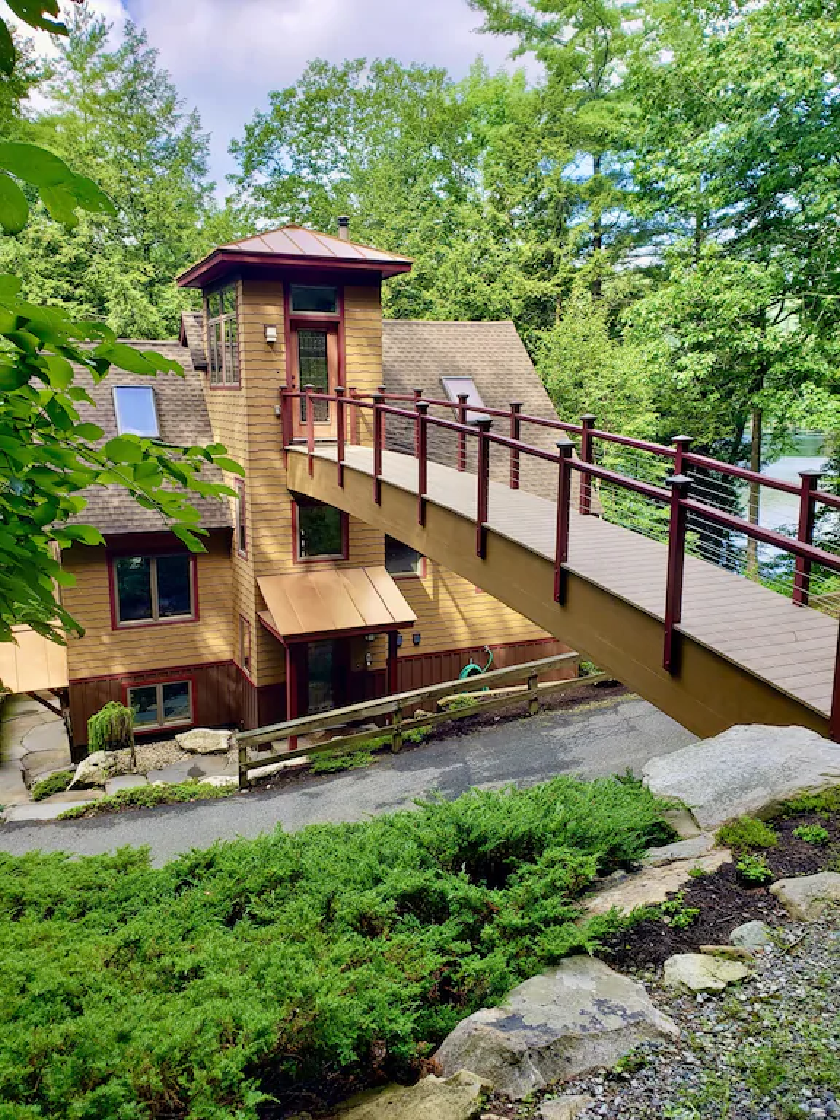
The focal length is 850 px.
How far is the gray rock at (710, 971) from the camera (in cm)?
377.5
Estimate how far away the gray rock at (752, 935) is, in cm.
400.0
